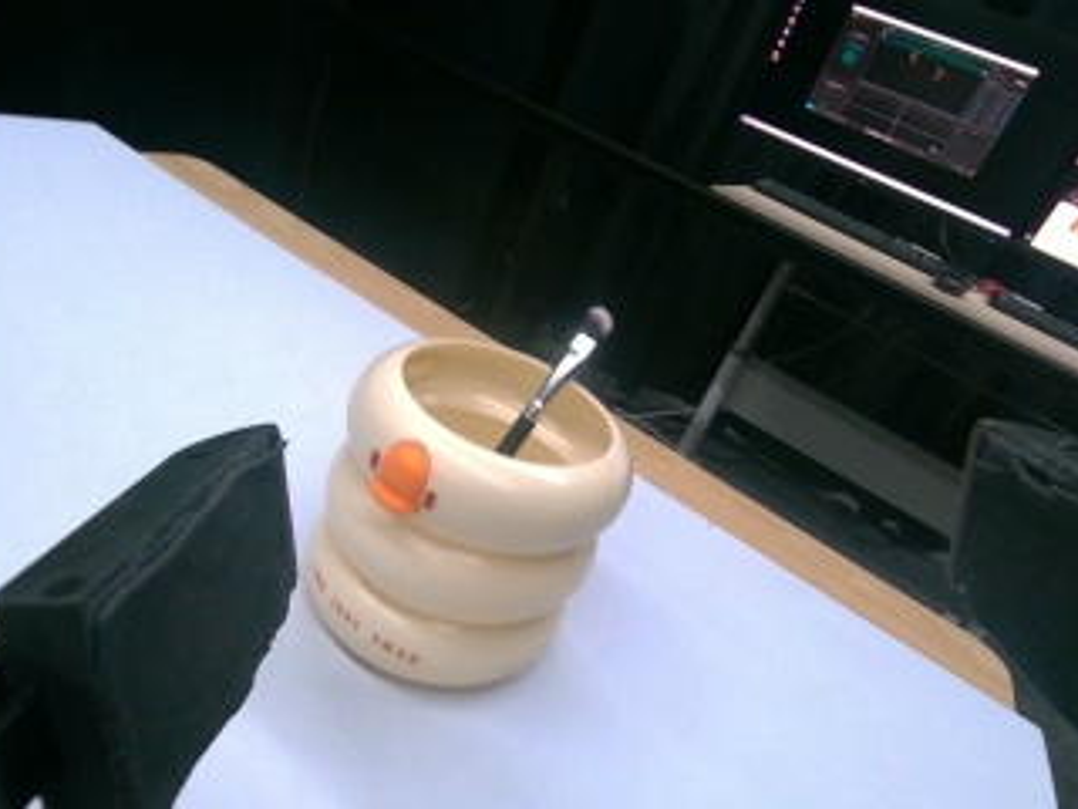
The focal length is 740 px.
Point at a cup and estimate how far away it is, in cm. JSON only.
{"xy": [463, 514], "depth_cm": 22.2}
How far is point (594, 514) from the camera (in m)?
0.241
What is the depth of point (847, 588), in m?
0.481
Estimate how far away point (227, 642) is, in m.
0.074
